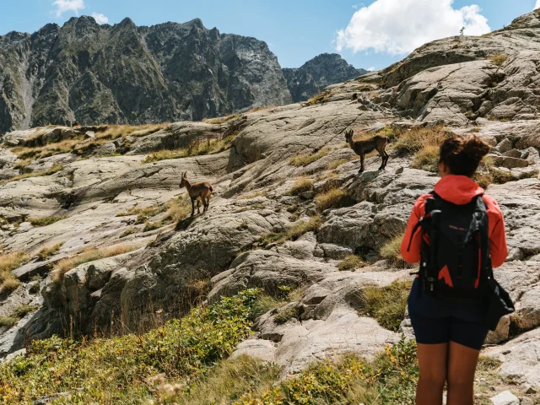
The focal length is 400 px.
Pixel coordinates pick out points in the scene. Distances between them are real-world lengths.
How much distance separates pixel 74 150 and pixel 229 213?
24.8 metres

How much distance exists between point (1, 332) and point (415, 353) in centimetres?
1368

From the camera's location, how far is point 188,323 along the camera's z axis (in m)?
8.13

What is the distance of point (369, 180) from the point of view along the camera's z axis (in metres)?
12.0

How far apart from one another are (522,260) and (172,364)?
6222 mm

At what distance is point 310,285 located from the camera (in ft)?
28.8

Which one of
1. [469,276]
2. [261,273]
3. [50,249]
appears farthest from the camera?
[50,249]

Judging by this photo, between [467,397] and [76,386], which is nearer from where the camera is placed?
[467,397]

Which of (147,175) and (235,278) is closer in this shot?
(235,278)

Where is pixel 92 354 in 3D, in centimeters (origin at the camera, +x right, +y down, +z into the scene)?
(-364, 312, 818)

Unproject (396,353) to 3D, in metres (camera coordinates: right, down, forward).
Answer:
(1.60, 1.91, 5.03)

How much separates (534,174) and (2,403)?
12.6 meters

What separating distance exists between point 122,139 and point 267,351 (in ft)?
98.4

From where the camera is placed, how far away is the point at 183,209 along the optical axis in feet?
56.5

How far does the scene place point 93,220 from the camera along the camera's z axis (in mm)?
20969

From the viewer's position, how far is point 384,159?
41.7 ft

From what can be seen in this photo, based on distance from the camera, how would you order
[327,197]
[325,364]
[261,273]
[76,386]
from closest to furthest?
1. [325,364]
2. [76,386]
3. [261,273]
4. [327,197]

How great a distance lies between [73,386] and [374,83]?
30.6 meters

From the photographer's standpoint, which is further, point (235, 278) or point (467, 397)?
point (235, 278)

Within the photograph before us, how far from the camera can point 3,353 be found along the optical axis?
12219mm

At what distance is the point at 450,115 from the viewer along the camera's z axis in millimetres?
17750

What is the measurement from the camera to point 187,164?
24984 millimetres

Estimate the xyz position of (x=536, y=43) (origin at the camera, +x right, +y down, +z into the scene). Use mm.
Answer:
(18387, -10985, 27562)
